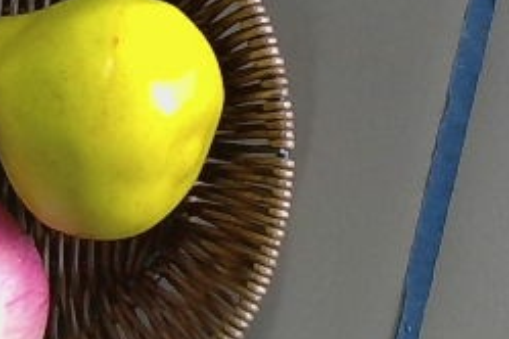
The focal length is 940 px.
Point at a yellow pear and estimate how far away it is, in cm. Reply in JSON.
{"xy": [93, 90], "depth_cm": 26.8}
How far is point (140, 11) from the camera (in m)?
0.284
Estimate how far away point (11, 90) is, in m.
0.277
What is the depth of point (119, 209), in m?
0.282
